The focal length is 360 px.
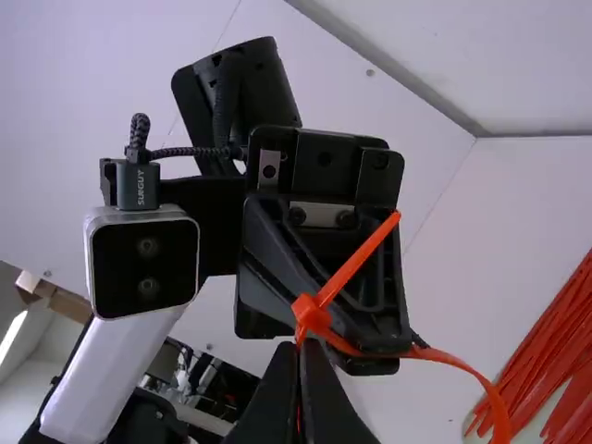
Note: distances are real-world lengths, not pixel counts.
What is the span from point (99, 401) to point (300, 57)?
2.329 ft

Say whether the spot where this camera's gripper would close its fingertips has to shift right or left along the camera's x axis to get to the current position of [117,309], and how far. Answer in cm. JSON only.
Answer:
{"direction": "left", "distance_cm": 7.3}

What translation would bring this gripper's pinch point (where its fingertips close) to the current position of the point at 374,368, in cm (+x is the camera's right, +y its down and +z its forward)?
(2.0, 0.3, 0.2)

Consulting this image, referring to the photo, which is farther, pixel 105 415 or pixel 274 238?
pixel 105 415

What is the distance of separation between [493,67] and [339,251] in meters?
0.61

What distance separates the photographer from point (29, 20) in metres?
0.69

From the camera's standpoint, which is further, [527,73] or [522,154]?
[522,154]

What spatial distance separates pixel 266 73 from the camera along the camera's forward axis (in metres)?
0.21

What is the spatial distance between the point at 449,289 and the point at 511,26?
437mm

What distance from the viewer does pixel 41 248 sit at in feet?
2.55

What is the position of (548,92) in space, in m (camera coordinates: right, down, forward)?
(0.403, -0.214, 0.577)

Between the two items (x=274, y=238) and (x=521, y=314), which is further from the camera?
(x=521, y=314)

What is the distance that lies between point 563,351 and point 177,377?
182.2 cm

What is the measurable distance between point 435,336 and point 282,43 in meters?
0.65

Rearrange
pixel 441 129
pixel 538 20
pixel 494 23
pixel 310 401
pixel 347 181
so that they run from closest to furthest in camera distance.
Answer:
1. pixel 310 401
2. pixel 347 181
3. pixel 538 20
4. pixel 494 23
5. pixel 441 129

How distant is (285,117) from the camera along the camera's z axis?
21.6 centimetres

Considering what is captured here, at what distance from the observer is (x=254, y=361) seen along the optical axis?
0.89 meters

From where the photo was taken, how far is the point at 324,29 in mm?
764

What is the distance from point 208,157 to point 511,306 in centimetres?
53.0

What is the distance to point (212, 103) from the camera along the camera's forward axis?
21.4 centimetres

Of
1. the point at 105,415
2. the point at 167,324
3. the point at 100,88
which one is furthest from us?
the point at 100,88

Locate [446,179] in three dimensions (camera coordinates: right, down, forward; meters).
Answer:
(0.353, -0.110, 0.857)

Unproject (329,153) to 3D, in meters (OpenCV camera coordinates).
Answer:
(0.014, -0.032, 0.159)

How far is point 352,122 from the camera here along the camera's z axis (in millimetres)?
804

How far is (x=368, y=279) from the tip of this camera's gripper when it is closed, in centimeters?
4.7

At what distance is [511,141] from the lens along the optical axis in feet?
2.42

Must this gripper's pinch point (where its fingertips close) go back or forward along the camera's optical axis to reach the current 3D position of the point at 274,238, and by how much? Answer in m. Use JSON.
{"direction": "forward", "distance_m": 0.035}
